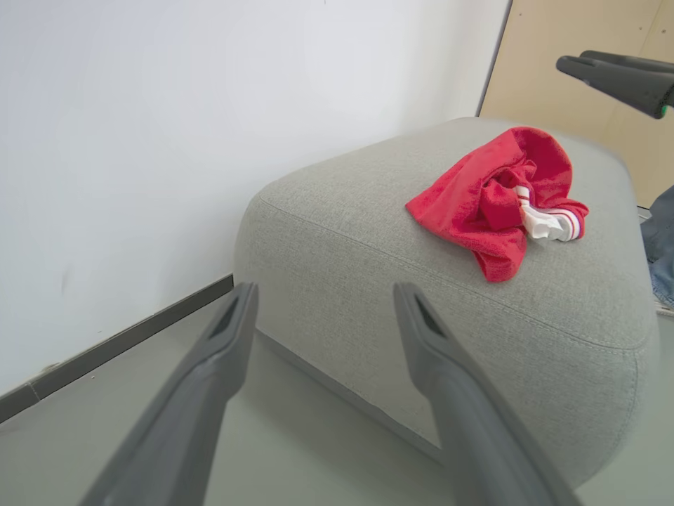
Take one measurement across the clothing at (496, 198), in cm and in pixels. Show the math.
Physical span ≈ 12.8 cm
Opposite edges: (469, 153), (526, 248)
Apparent span = sqrt((526 - 469)^2 + (248 - 153)^2) = 111 px
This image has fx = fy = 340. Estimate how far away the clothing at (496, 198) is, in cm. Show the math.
Distance = focal length * physical span / apparent span = 340 * 12.8 / 111 = 39.2 cm
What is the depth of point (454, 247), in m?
0.400
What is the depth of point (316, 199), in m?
0.485
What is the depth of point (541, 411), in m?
0.348
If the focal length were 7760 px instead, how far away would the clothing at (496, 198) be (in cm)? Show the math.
Distance = focal length * physical span / apparent span = 7760 * 12.8 / 111 = 894.8 cm
